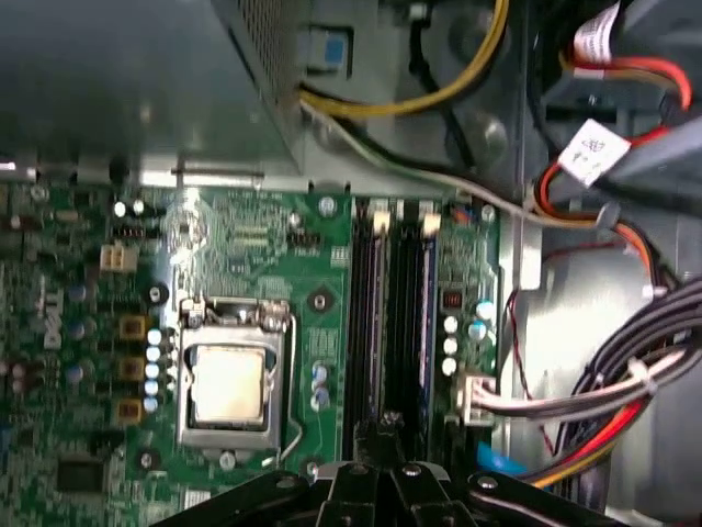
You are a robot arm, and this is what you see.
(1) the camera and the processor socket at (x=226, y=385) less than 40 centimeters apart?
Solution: Yes.
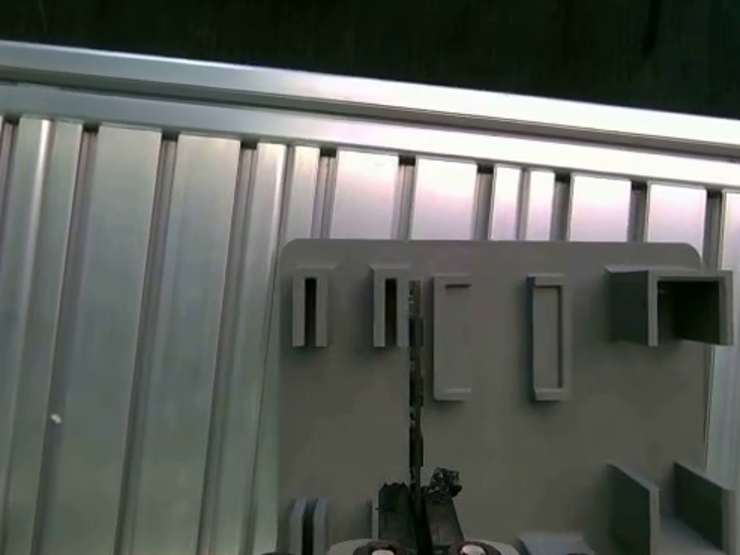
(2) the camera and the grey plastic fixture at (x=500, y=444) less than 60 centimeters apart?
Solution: Yes.
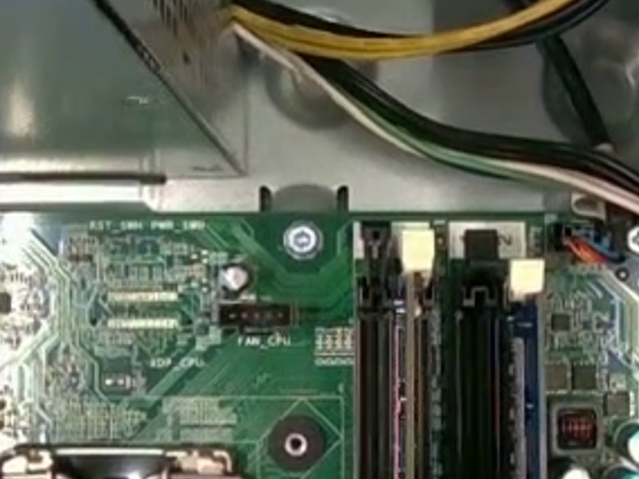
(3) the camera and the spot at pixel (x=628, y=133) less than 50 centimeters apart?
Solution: Yes.
